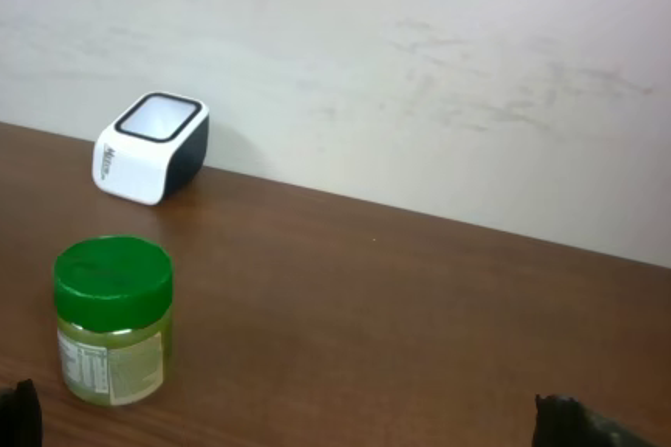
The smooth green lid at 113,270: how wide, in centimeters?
6.1cm
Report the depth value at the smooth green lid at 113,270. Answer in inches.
11.0in
